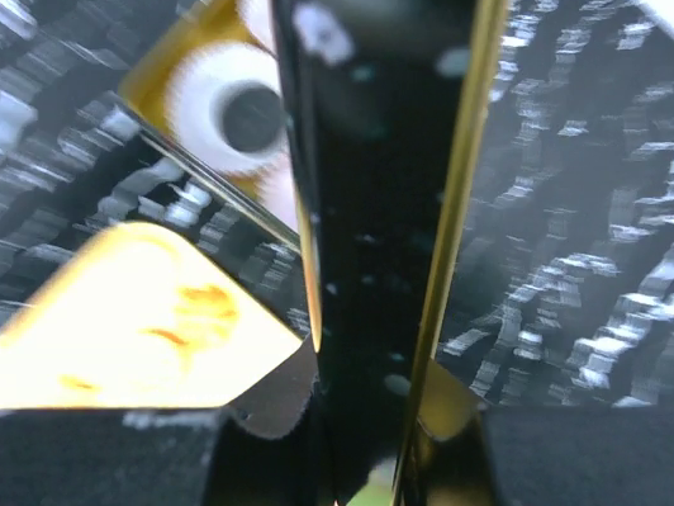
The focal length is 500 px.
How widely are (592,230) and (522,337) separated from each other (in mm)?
101

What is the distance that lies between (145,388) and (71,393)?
0.044 meters

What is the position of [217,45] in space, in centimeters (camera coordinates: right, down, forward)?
(-7.6, -13.3, 32.3)

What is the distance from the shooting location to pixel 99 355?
0.312 meters

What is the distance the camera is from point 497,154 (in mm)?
363

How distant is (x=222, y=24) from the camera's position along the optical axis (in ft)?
1.056

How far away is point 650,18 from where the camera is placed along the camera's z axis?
0.394 m

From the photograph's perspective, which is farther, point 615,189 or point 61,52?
point 615,189

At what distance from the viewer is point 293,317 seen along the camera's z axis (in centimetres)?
33.2

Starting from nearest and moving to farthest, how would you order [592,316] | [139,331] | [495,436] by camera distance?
[495,436]
[139,331]
[592,316]

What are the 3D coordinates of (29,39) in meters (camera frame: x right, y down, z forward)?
(-0.199, -0.138, 0.333)

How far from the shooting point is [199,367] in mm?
319

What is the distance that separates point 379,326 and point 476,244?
0.305 metres

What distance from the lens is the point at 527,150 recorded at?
367mm

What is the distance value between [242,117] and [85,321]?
6.36 inches

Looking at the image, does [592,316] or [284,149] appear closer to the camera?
[284,149]

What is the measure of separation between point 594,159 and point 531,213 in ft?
0.235

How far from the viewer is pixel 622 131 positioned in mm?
379

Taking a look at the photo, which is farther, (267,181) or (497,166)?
(497,166)

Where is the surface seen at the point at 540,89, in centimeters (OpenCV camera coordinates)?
(15.7, -12.6, 37.4)

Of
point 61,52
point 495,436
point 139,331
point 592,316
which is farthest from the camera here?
point 592,316

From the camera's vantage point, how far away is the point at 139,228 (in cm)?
31.9
